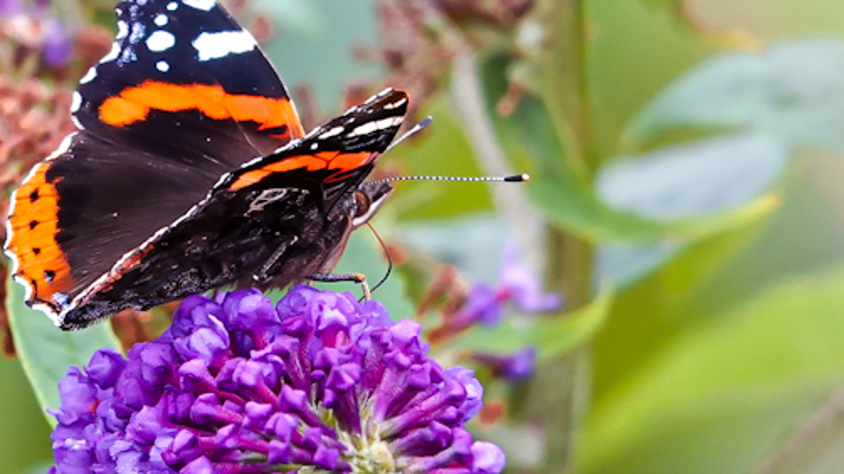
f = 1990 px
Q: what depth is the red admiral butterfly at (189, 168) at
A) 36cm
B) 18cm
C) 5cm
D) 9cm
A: B)
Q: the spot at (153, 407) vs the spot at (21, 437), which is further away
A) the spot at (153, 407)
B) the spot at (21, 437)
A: B)
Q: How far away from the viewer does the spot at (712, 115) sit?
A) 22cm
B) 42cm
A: A)
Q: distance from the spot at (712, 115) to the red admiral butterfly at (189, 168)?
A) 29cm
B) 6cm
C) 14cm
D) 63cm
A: B)
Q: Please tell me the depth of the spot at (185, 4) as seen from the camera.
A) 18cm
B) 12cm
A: A)
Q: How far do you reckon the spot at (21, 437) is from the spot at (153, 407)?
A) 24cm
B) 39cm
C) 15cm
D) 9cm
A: C)
